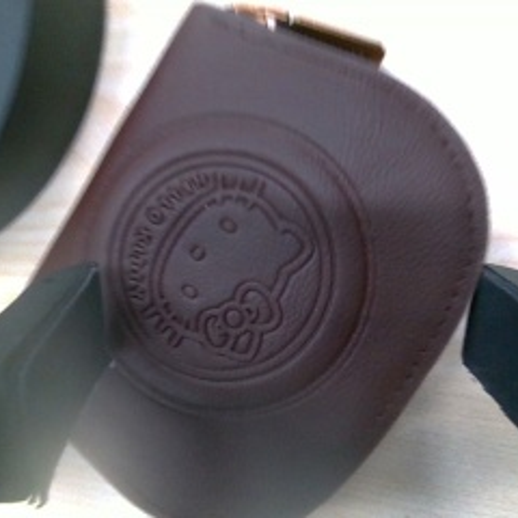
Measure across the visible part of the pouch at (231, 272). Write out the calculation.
Real size ≈ 8.3 cm
Opposite edges: (89, 187), (419, 384)
Size in pixels = sqrt((419 - 89)^2 + (384 - 187)^2) = 384 px
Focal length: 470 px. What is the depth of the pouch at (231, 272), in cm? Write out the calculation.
Distance = focal length * real size / size in pixels = 470 * 8.3 / 384 = 10.2 cm
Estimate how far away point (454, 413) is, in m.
0.119
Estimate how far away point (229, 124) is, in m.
0.098
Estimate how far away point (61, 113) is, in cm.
12.1
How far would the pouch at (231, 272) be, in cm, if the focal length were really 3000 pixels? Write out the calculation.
Distance = focal length * real size / size in pixels = 3000 * 8.3 / 384 = 64.8 cm
